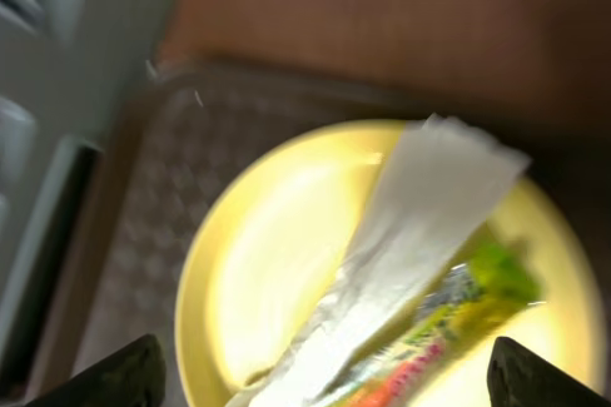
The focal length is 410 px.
Tell the distance of the fingers tips to the yellow plate at <282, 219>. Measure in mm. Roughly is fine. Format: JSON Answer: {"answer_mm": 117}
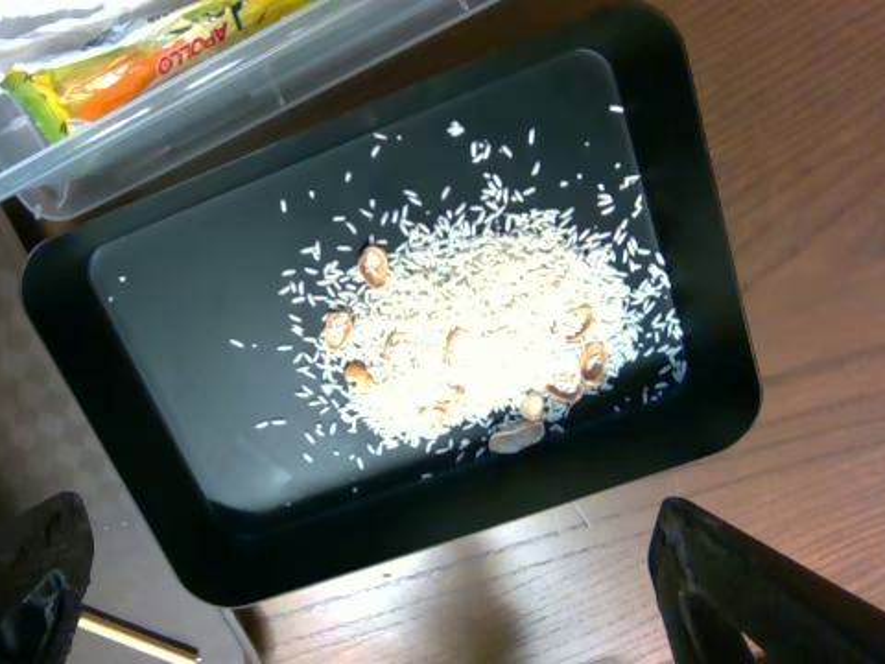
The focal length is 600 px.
Tell the distance of the fingers tips to the black tray at <264, 524>. Measure in mm. Roughly is fine. Format: JSON Answer: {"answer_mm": 236}
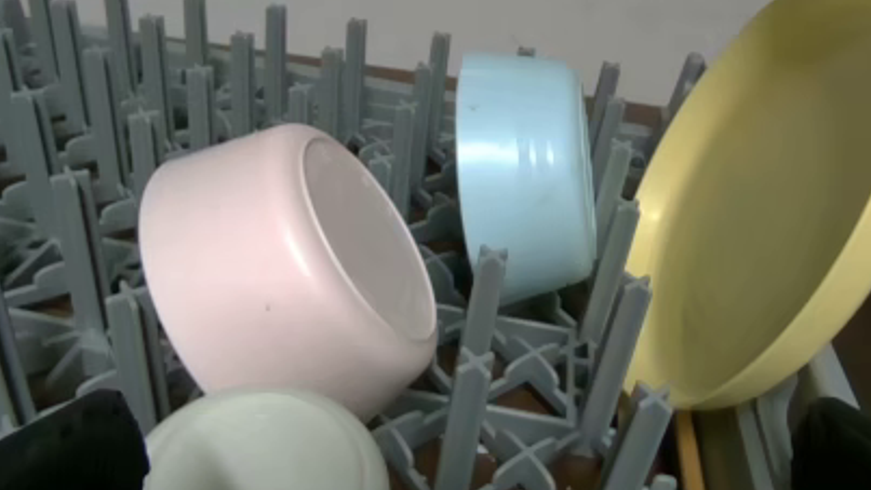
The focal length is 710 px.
Tell the distance of the fingers tips to the cup at <521, 119>. Measure in mm. Roughly is fine. Format: JSON Answer: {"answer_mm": 188}
